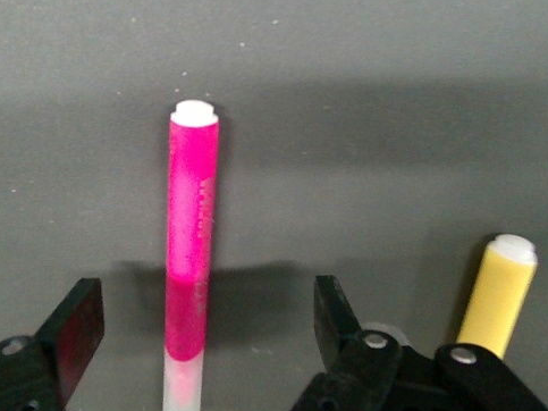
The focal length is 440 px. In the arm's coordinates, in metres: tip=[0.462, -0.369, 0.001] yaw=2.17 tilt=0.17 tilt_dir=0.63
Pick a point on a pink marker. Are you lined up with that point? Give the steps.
Pink marker: pixel (190, 232)
Spot straight below the gripper: (210, 303)
Error right in the picture ≈ -0.005 m
Error up in the picture ≈ 0.033 m
Picture right, in the arm's axes = (cos(yaw), sin(yaw)) = (cos(2.17), sin(2.17)) = (-0.564, 0.826)
Picture up, in the arm's axes = (-sin(yaw), cos(yaw)) = (-0.826, -0.564)
Move = error right · picture right + error up · picture up = -0.005 · (-0.564, 0.826) + 0.033 · (-0.826, -0.564) = (-0.024, -0.023) m
Goal = tip + move = (0.462, -0.369) + (-0.024, -0.023) = (0.438, -0.392) m
Distance to move = √((-0.024)² + (-0.023)²) = 0.033 m
Lined up (within 0.02 m)? 0.033 ≥ 0.02, so no
